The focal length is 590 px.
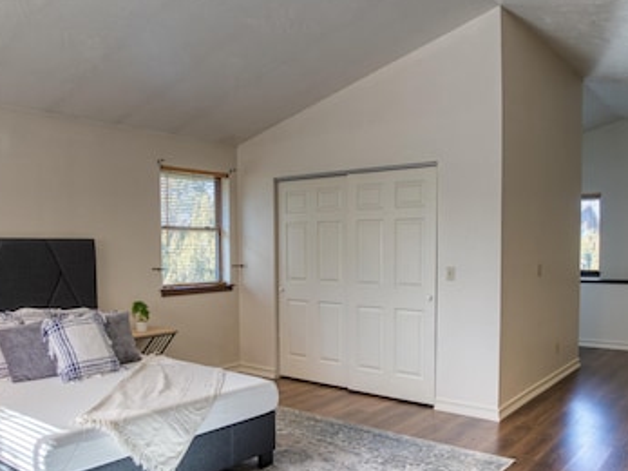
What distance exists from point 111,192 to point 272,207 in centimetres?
157

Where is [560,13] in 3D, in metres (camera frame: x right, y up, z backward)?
(1.78, 1.58, -4.38)

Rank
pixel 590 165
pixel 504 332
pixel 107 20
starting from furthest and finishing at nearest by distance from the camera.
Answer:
pixel 590 165 → pixel 504 332 → pixel 107 20

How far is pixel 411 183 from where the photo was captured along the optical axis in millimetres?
5037

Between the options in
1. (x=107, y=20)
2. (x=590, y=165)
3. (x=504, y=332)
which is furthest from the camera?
(x=590, y=165)

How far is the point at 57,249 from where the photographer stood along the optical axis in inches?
181

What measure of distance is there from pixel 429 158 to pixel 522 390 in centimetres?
210

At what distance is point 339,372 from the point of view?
5498mm

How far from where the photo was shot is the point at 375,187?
526 centimetres

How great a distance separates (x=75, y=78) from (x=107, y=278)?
1.64 meters

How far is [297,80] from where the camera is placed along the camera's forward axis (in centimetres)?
506

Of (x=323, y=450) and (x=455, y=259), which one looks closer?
(x=323, y=450)

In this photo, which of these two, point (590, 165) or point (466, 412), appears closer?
point (466, 412)

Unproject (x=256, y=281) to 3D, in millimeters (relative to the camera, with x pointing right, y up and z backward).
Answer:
(-601, -490, -6097)

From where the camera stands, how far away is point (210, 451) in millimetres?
3127

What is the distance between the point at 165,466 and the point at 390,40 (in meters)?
3.50

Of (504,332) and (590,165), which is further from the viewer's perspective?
(590,165)

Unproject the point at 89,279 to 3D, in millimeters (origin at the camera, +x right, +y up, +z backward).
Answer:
(-1823, -369, -4780)

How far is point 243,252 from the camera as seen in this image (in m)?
6.19

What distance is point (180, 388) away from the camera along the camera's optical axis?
3.32m

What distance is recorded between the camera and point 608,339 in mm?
7555

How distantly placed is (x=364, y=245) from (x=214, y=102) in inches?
70.7

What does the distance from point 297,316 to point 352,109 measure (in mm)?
2038
